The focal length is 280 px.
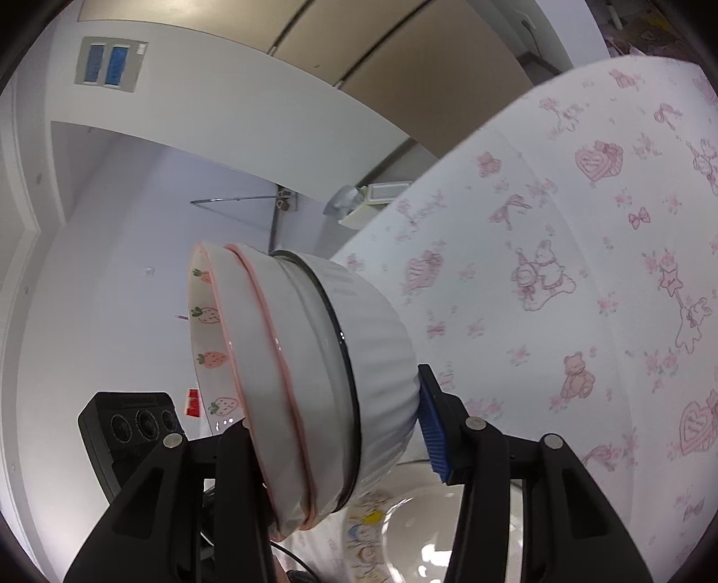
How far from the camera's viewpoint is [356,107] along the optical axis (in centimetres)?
120.9

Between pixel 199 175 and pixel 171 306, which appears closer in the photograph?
pixel 171 306

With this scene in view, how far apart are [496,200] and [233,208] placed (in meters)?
3.068

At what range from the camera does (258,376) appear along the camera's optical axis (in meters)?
0.067

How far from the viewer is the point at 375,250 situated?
0.309m

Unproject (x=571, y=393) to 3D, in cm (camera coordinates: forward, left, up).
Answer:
(12.1, -12.9, -5.6)

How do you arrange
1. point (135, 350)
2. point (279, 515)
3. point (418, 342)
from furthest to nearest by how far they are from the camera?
point (135, 350), point (418, 342), point (279, 515)

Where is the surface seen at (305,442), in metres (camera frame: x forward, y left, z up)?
(0.069, 0.014, -0.040)

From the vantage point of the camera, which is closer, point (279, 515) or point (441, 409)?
point (279, 515)

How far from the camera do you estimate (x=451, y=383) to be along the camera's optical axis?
19.6cm

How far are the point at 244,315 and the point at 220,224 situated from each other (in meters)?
2.970

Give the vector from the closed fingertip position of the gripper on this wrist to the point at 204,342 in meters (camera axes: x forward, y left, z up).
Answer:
(0.025, 0.097, 0.009)

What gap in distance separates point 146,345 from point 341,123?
2.156m

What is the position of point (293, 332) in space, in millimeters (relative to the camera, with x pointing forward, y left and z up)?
(76, 18, -9)

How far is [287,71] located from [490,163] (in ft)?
4.387

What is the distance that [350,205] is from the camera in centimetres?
148.0

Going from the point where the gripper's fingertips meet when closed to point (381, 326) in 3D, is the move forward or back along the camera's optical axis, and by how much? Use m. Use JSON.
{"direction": "back", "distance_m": 0.030}

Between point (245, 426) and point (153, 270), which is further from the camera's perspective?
point (153, 270)

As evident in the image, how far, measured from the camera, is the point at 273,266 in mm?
87

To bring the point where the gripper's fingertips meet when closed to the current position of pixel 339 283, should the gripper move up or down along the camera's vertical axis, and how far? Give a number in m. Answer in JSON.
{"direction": "up", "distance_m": 0.042}

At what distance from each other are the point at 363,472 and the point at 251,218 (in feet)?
10.349

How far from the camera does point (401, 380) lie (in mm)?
95

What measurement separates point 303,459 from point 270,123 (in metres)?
1.635

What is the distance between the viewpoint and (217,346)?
0.512ft

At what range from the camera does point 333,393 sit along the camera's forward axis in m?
0.077

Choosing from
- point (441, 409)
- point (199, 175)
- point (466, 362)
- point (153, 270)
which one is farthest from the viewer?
point (199, 175)

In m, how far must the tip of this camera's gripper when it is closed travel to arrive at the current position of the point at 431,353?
0.107
